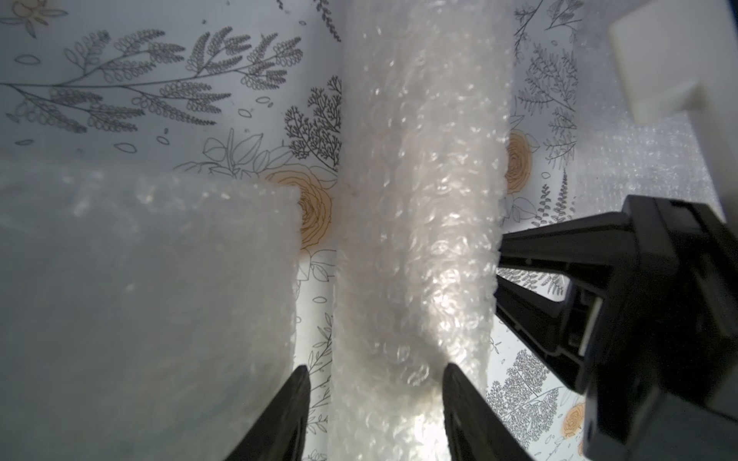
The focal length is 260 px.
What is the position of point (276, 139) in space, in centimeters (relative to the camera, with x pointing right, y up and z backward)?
(-4.6, 4.0, -12.5)

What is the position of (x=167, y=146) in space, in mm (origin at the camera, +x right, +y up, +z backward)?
(-87, 33, -110)

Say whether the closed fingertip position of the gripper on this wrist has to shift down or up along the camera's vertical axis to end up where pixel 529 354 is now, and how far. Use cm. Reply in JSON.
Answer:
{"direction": "down", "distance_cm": 4.4}

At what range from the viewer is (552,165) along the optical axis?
192 millimetres

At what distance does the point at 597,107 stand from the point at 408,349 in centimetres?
23.5

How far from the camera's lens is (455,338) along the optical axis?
0.095 meters

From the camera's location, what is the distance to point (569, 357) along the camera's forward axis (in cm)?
11.2

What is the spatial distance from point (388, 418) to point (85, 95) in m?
0.163

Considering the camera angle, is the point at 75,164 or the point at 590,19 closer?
the point at 75,164

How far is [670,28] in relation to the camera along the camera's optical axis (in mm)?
68

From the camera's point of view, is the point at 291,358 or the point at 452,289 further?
the point at 291,358

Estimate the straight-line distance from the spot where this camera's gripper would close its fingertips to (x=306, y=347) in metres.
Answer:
0.060

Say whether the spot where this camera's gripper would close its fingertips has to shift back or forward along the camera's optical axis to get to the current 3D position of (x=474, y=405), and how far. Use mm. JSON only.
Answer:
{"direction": "back", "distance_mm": 22}

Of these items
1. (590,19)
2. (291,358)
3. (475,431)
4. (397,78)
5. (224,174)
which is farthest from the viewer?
(590,19)

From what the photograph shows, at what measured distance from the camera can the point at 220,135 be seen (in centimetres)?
11.6

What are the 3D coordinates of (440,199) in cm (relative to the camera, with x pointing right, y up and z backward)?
(2.4, 1.0, -9.2)

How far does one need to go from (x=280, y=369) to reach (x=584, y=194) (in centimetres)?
24.9

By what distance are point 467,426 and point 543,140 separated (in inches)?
7.35

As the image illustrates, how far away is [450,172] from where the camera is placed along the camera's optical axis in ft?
0.299

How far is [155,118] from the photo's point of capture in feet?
0.353

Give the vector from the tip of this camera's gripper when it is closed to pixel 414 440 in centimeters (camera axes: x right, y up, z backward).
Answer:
(1.5, -2.3, -0.1)

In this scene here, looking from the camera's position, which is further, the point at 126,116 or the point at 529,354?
the point at 529,354

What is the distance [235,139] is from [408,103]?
0.081 m

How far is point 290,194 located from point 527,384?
0.232 m

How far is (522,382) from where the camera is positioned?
8.27 inches

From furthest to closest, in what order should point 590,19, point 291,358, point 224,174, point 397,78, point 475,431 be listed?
point 590,19, point 291,358, point 224,174, point 397,78, point 475,431

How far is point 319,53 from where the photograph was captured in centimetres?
12.7
